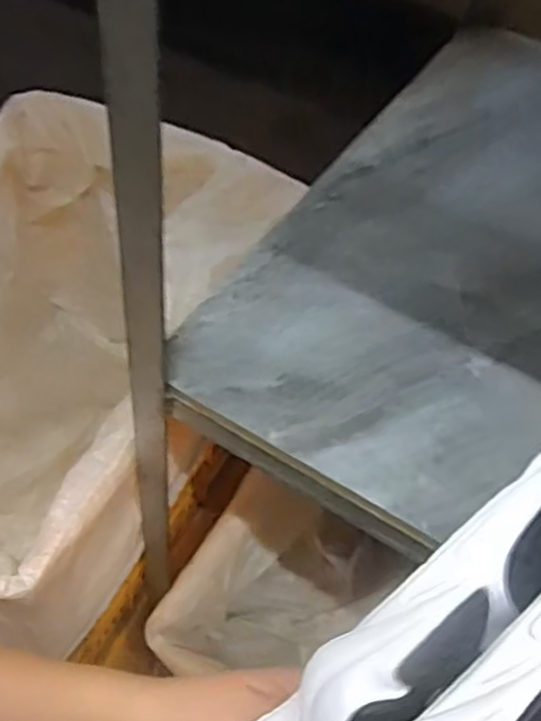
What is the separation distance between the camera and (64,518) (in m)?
0.634

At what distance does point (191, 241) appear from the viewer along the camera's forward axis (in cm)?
101.0

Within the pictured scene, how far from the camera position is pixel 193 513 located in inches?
43.70

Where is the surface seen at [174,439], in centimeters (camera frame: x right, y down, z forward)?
(-12.6, 10.7, 89.2)

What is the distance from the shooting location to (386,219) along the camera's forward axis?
2.385ft

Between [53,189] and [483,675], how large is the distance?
1088 mm

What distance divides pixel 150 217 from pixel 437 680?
13.04 inches

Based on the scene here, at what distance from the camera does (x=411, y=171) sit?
777mm

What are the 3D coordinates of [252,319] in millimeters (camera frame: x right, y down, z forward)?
(-20, -27, 626)

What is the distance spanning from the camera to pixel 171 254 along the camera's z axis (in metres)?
1.004

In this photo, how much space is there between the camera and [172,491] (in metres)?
0.869

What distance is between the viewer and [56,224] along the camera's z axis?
119.4 cm

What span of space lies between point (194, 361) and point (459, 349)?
221 mm

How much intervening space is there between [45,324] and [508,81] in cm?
80.7

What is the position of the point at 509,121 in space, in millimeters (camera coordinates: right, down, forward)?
(237, -229, 853)

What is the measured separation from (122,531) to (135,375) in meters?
0.256

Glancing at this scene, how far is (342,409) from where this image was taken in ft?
1.874
